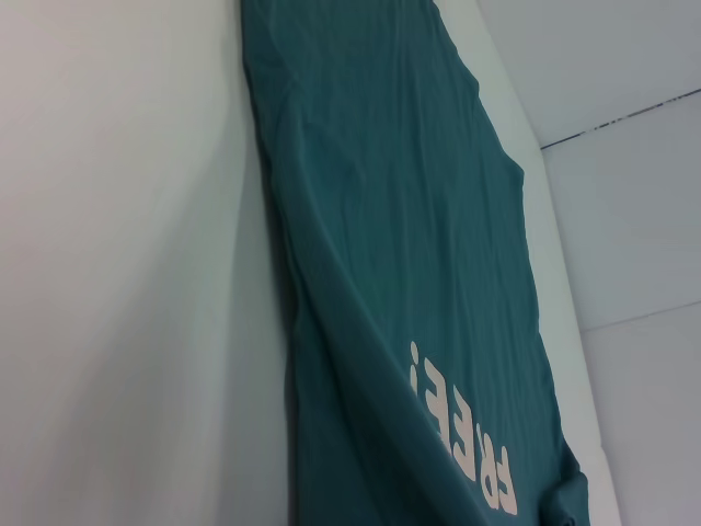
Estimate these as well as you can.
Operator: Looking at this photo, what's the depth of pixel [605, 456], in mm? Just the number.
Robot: 921
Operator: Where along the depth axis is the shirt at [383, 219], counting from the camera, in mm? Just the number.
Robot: 392
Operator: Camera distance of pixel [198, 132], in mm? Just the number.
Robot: 251
